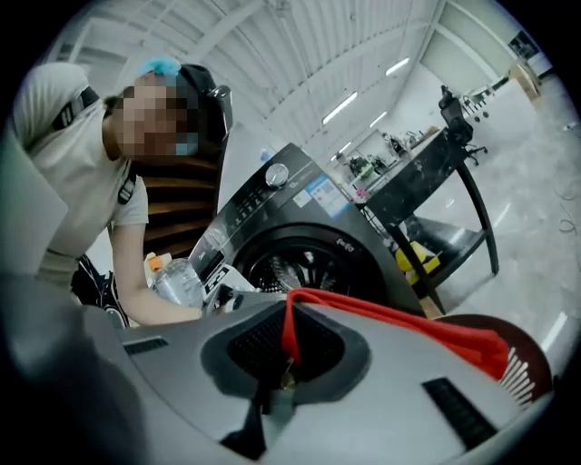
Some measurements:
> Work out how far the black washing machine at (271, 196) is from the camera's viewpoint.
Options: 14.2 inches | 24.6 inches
14.2 inches
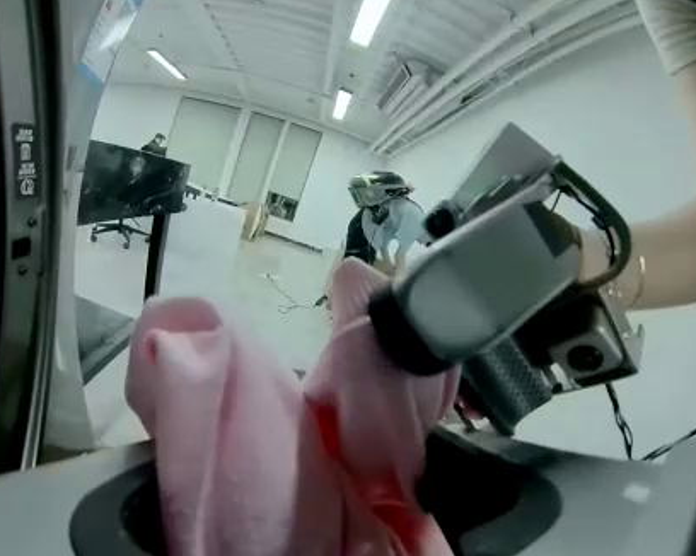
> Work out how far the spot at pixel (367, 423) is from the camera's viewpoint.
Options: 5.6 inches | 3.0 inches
3.0 inches
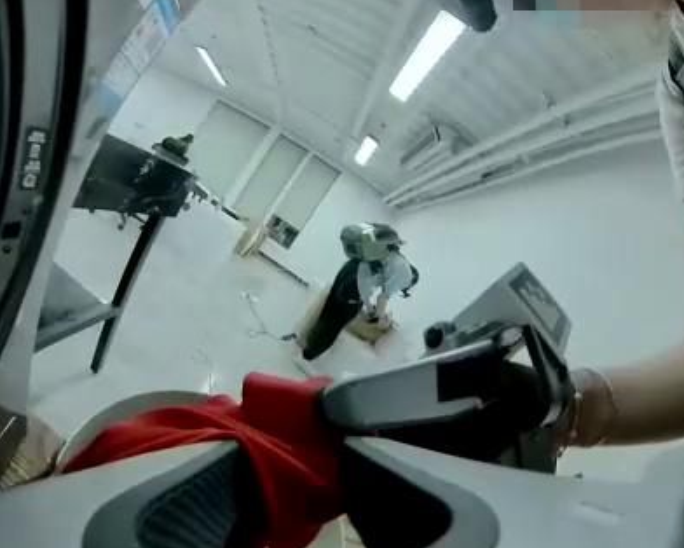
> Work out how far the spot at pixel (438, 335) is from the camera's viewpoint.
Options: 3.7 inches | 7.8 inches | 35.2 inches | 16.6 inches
7.8 inches
